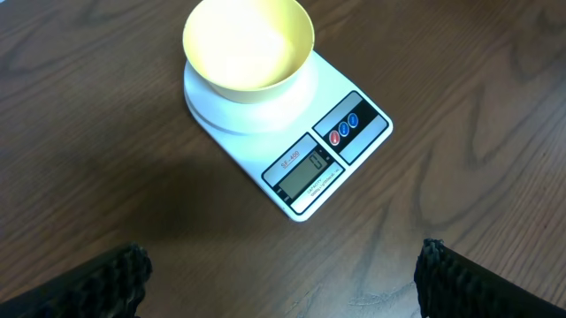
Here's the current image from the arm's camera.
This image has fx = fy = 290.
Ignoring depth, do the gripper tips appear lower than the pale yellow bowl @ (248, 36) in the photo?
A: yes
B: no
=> A: yes
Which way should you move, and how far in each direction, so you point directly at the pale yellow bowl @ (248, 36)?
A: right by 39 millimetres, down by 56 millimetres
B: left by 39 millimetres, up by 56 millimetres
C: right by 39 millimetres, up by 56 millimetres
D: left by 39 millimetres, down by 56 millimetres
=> B: left by 39 millimetres, up by 56 millimetres
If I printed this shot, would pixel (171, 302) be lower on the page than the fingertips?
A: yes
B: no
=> A: yes
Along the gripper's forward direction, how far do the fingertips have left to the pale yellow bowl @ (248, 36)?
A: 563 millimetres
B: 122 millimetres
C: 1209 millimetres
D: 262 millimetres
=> D: 262 millimetres
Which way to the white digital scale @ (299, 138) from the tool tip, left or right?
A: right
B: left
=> A: right
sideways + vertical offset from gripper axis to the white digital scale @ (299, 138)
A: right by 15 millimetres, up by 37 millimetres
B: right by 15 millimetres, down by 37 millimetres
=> B: right by 15 millimetres, down by 37 millimetres
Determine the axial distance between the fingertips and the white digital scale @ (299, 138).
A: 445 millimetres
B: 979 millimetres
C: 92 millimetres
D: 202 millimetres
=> D: 202 millimetres
